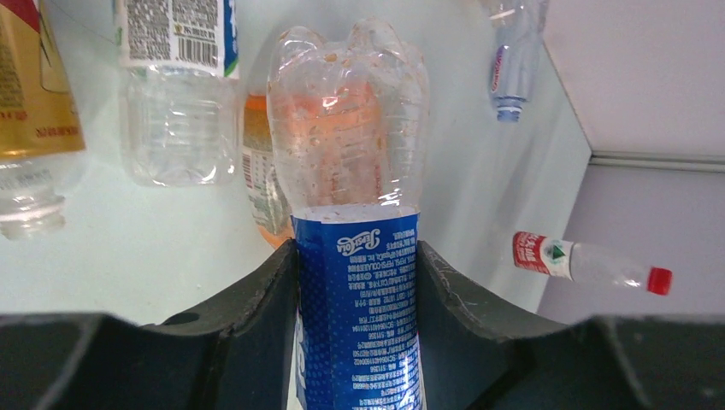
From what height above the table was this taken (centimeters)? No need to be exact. 30
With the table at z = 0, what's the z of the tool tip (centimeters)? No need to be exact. 19
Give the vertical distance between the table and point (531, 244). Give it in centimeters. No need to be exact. 7
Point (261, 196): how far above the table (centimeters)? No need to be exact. 4
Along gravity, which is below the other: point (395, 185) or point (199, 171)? point (199, 171)
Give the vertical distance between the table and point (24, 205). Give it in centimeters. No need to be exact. 4
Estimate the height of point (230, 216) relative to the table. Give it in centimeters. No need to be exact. 0
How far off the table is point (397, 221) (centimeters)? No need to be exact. 21
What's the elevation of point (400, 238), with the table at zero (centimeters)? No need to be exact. 21
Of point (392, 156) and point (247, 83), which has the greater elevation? point (392, 156)
